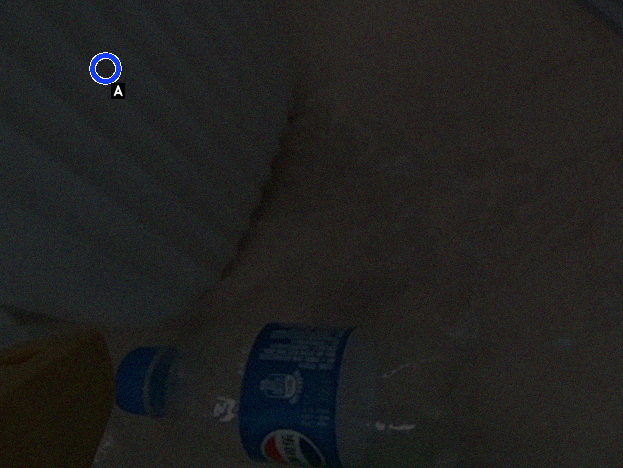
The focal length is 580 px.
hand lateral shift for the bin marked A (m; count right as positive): -0.106
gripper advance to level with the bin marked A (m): 0.129
